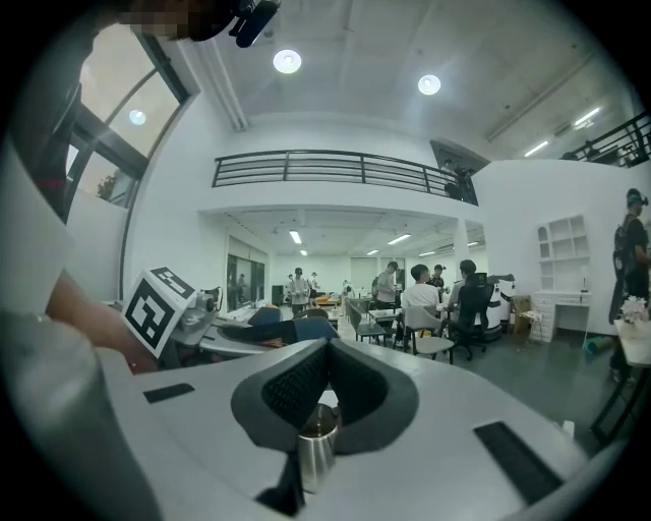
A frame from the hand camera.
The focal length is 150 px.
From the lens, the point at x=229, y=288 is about 4.20 m away.
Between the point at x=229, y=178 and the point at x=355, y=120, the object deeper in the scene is the point at x=355, y=120.
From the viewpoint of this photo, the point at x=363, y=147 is 3.36 m away.
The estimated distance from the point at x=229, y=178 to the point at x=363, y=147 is 3.36 m.
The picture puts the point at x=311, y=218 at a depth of 4.00 m.
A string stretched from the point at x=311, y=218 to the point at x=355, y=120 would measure 3.12 m.
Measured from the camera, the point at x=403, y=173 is 3.20 m away.
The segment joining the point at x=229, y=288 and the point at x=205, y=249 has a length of 1.70 m.
